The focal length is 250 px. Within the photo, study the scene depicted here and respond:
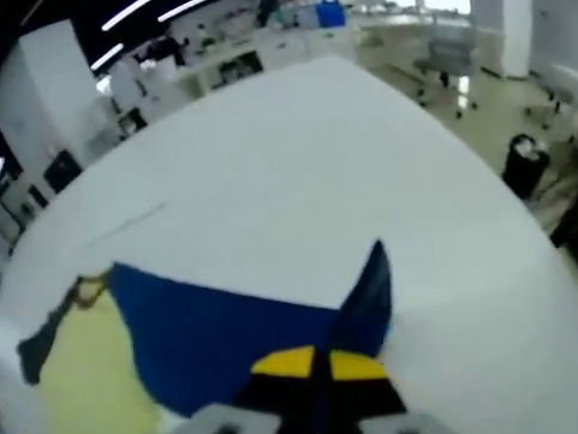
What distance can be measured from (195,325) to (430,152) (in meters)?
0.349

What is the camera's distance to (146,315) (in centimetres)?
24.2

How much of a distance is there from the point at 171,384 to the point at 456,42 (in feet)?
8.472

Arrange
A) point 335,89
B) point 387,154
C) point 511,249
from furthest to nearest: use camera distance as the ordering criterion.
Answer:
point 335,89 → point 387,154 → point 511,249

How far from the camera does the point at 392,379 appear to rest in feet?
0.468

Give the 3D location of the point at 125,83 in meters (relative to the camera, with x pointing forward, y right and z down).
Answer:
(1.709, -1.518, -1.223)

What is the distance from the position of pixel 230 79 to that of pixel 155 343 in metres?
4.941

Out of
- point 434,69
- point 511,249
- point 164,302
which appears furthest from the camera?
point 434,69

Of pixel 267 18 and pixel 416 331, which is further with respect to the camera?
pixel 267 18

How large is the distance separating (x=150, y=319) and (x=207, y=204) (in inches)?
6.90

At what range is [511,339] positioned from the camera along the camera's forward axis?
0.399 ft

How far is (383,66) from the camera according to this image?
2.683 metres

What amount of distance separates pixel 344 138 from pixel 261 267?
0.760 feet

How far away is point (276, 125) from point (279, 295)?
340mm

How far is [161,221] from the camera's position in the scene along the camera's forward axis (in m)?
0.363

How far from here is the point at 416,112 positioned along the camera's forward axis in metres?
0.373

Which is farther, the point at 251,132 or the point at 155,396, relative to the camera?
the point at 251,132

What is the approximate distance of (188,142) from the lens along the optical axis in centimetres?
55.2

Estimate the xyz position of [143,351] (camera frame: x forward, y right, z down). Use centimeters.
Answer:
(20.9, -16.0, 13.8)

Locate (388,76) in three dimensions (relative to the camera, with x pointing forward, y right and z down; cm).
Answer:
(248.4, 112.2, -169.0)

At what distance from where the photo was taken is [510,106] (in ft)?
5.247

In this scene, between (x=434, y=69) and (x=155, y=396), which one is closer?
(x=155, y=396)

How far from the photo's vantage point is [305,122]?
0.435 m
